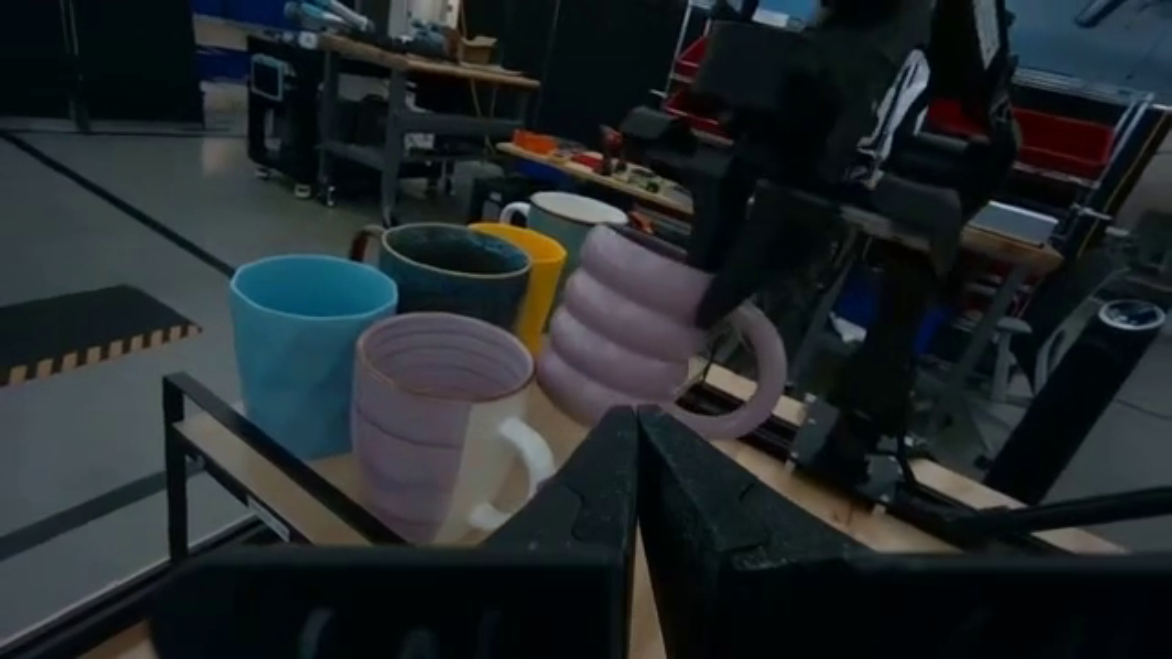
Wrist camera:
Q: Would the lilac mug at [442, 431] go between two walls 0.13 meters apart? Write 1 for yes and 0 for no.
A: 1
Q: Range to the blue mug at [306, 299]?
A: 0.360 meters
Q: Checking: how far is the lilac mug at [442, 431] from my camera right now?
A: 0.256 meters
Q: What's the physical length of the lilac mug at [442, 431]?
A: 0.114 meters
